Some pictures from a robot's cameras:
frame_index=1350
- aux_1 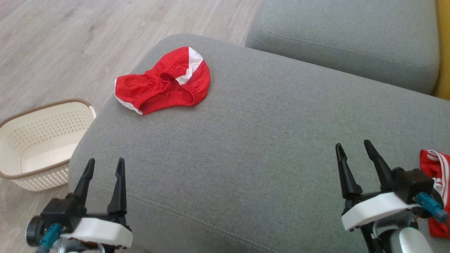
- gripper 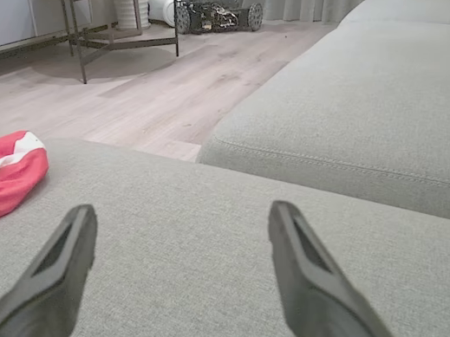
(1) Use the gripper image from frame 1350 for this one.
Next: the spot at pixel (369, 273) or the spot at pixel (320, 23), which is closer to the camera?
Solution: The spot at pixel (369, 273) is the nearer one.
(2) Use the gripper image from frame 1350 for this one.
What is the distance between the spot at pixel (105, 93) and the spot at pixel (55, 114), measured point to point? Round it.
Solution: roughly 0.3 metres
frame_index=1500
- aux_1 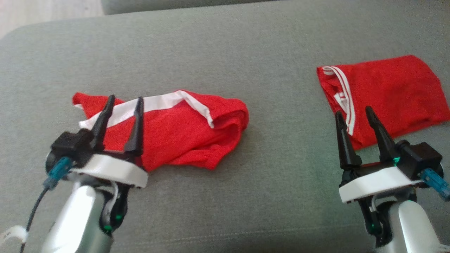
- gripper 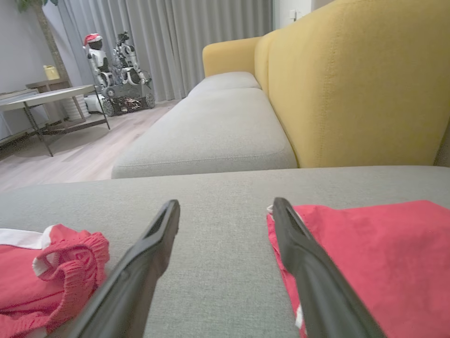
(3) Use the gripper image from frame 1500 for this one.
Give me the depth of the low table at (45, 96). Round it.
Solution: About 1.9 metres.
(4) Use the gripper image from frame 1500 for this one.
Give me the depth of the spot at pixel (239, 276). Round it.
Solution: Maybe 0.2 metres.
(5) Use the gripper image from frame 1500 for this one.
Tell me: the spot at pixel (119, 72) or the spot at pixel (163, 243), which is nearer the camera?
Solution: The spot at pixel (163, 243) sits closer.
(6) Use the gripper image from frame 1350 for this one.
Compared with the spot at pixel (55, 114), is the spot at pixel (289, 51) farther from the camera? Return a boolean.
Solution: True
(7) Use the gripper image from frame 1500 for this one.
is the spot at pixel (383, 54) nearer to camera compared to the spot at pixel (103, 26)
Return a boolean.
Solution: True
